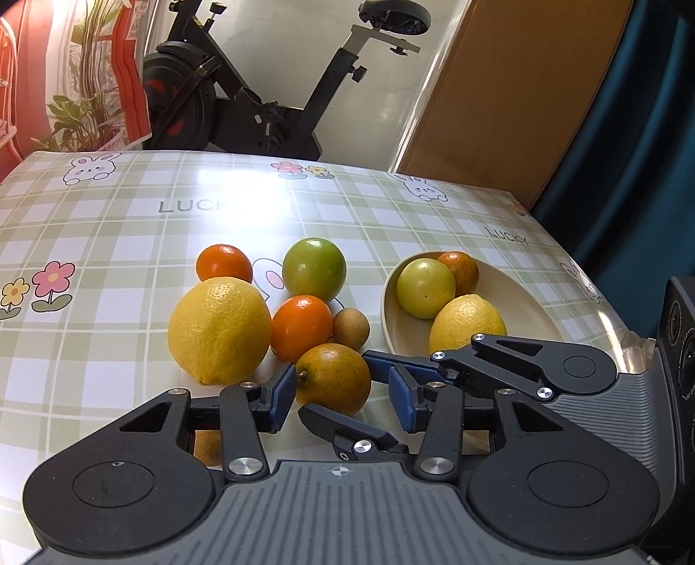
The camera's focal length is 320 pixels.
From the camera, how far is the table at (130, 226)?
239 millimeters

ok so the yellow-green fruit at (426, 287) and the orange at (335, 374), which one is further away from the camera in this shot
the yellow-green fruit

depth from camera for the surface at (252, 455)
64 millimeters

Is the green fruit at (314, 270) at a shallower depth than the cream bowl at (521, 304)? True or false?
true

